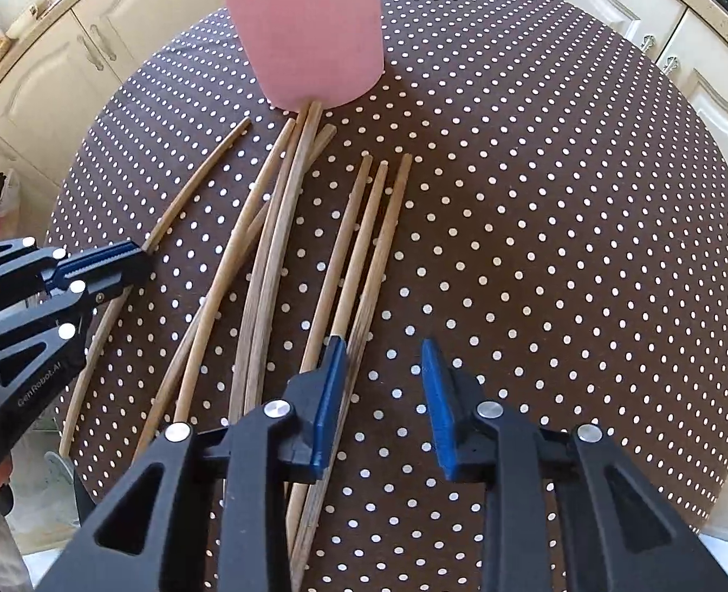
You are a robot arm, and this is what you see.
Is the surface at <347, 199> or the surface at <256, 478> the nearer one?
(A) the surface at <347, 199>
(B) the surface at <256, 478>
(B) the surface at <256, 478>

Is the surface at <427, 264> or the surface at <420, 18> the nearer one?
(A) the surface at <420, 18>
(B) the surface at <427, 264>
(B) the surface at <427, 264>

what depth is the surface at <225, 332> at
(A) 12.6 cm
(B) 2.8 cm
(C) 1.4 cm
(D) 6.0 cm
(A) 12.6 cm

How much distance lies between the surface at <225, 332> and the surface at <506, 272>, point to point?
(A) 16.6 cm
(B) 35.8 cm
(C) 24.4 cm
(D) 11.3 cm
(D) 11.3 cm

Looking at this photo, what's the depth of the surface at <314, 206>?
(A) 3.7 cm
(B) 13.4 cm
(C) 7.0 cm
(B) 13.4 cm

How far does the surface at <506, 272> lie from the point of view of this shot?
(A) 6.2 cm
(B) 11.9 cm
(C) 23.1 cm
(B) 11.9 cm

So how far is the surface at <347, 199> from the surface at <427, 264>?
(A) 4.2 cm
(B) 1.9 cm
(A) 4.2 cm

